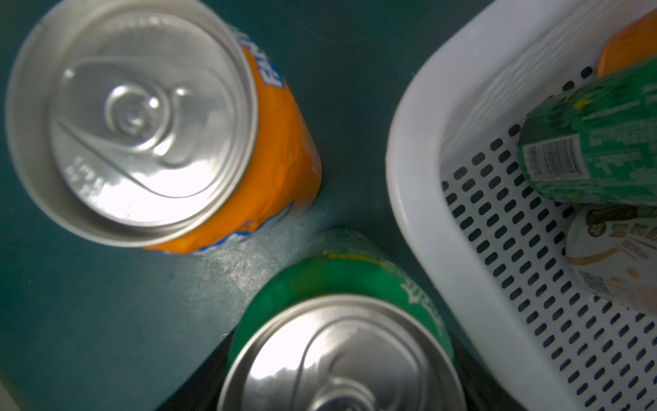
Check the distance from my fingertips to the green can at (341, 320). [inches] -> roughly 1.8 inches
